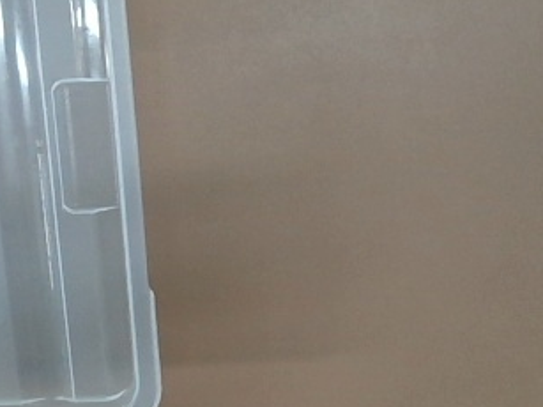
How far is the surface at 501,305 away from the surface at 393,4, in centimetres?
28.7 cm

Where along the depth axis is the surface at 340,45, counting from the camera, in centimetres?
59.6 cm

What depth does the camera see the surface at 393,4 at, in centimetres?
59.2 cm

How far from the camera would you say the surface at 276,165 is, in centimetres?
61.0 cm

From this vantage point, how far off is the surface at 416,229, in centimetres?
62.5 cm

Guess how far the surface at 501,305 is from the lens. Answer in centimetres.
64.0 cm

